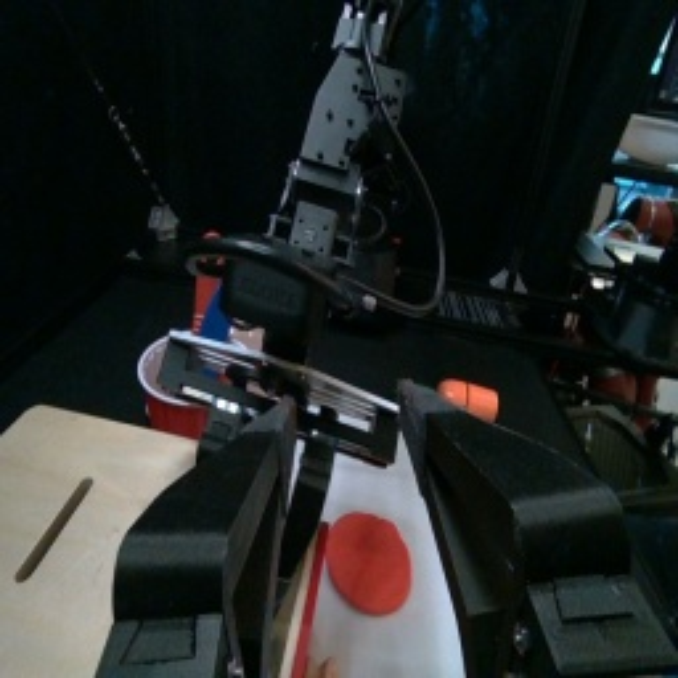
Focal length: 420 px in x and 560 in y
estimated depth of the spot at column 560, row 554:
2.8 inches
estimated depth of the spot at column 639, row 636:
2.5 inches
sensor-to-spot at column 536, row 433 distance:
21.4 inches
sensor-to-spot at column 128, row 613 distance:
2.7 inches
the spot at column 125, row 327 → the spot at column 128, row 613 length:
23.9 inches
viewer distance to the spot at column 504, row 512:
3.0 inches
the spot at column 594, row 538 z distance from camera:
2.8 inches
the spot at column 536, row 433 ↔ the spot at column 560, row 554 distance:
20.6 inches
